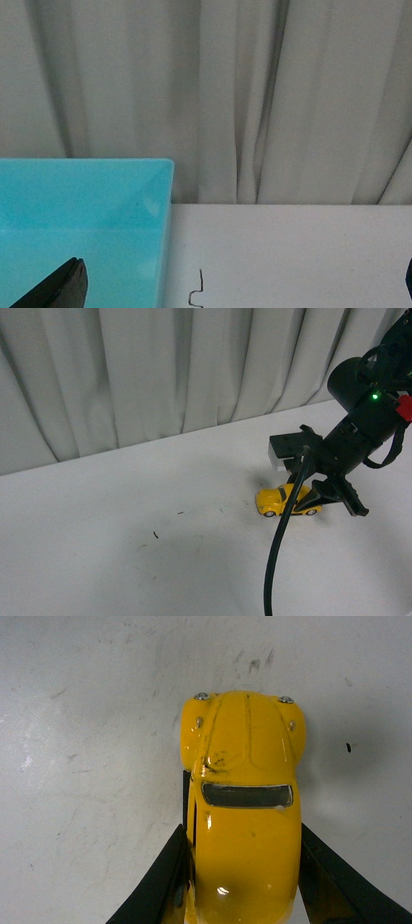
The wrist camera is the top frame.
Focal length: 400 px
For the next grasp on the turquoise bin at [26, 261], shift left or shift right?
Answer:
From what I can see, left.
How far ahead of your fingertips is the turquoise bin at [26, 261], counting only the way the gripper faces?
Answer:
That'd be 0.275 m.
